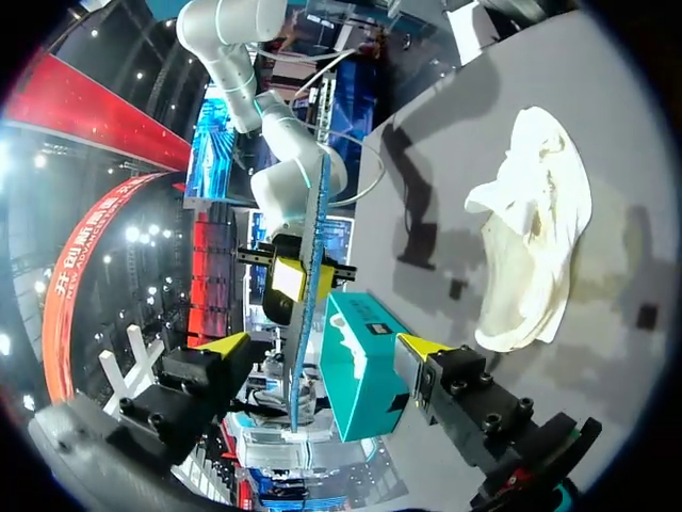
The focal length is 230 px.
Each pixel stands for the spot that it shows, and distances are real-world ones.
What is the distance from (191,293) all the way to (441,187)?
20.905 feet

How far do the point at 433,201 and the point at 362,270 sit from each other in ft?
1.465

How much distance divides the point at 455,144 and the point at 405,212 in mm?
236

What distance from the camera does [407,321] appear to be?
1.677ft

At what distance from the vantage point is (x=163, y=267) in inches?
175.17

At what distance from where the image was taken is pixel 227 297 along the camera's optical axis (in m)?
5.438

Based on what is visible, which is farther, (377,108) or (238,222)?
(238,222)

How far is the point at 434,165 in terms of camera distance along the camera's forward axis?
1.440 ft

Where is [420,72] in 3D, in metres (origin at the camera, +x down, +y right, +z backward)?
(-1.742, 0.818, -1.492)

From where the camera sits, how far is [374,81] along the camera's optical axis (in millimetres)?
2150

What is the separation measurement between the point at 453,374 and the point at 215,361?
0.277 ft

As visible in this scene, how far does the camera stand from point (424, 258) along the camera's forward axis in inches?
18.54

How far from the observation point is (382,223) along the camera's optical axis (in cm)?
70.9

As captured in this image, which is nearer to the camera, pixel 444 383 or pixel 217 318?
pixel 444 383

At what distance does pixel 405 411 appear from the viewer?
17.30 inches

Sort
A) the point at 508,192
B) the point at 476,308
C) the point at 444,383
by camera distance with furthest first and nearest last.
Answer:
the point at 476,308 > the point at 508,192 > the point at 444,383

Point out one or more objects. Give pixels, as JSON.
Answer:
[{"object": "insole", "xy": [306, 268]}, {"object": "shoe", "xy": [532, 235]}]

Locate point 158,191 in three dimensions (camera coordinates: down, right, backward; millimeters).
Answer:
(-1445, -3961, -3789)
